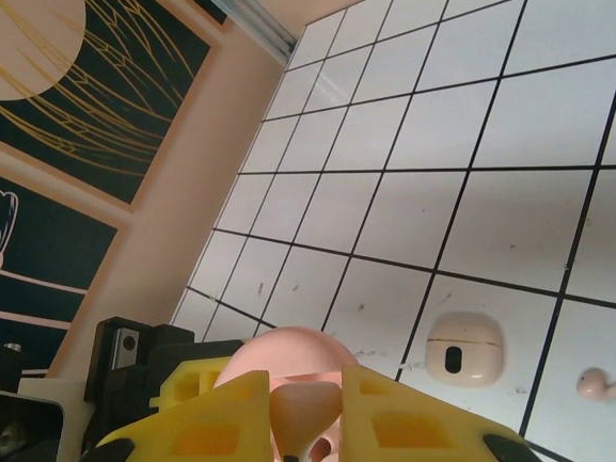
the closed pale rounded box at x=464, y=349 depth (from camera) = 29.6 cm.
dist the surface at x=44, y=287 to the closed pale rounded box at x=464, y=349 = 57.6 cm.
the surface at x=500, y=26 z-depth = 43.6 cm.
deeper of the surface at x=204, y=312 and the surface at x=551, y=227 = The surface at x=204, y=312.
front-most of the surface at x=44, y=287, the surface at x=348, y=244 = The surface at x=348, y=244.
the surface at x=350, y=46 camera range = 61.9 cm.
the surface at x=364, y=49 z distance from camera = 59.0 cm.
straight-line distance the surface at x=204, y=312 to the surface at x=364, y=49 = 42.9 cm.
